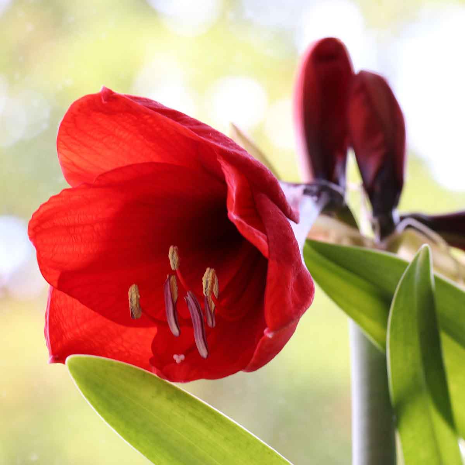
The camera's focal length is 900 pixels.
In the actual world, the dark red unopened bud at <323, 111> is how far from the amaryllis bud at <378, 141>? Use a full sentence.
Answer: The dark red unopened bud at <323, 111> and the amaryllis bud at <378, 141> are 3.6 cm apart.
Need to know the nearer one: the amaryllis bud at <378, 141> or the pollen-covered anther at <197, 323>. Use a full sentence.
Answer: Of the amaryllis bud at <378, 141> and the pollen-covered anther at <197, 323>, the one in front from the camera's view is the pollen-covered anther.
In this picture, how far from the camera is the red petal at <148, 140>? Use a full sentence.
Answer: In camera coordinates, the red petal at <148, 140> has a depth of 36.8 cm.
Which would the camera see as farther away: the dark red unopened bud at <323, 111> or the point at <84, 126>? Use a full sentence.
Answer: In terms of distance to the camera, between the dark red unopened bud at <323, 111> and the point at <84, 126> the larger belongs to the dark red unopened bud at <323, 111>.
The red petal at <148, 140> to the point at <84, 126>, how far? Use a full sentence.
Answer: Going straight from the red petal at <148, 140> to the point at <84, 126> covers 2.6 cm.
